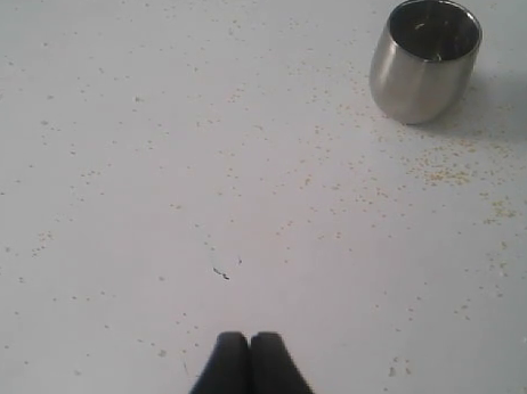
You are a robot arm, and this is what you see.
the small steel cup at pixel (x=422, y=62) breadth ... 7 cm
